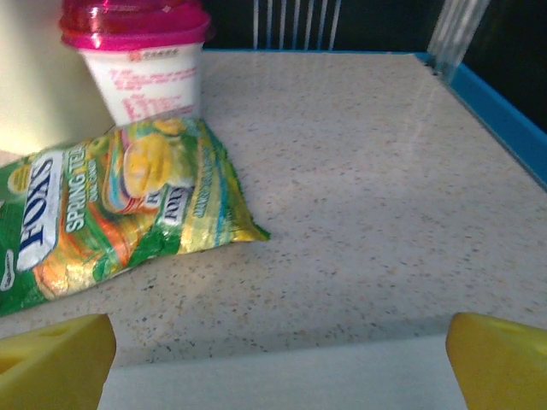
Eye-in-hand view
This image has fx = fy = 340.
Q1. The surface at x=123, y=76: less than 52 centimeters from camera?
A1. yes

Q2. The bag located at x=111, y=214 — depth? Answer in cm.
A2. 19

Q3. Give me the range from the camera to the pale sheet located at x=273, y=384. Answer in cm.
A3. 16

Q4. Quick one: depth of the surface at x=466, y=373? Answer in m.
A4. 0.09

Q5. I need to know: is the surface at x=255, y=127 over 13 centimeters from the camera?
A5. yes

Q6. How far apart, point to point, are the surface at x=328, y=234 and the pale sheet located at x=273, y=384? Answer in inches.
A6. 4

